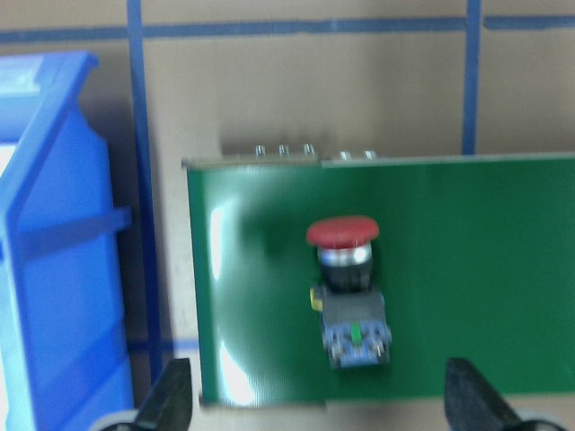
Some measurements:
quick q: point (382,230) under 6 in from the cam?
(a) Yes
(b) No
(b) No
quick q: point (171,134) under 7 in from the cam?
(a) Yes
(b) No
(b) No
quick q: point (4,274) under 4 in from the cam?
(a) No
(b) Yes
(a) No
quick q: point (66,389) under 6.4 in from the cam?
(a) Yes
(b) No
(b) No
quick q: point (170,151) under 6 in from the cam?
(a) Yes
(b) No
(b) No
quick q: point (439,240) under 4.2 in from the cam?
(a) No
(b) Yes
(a) No
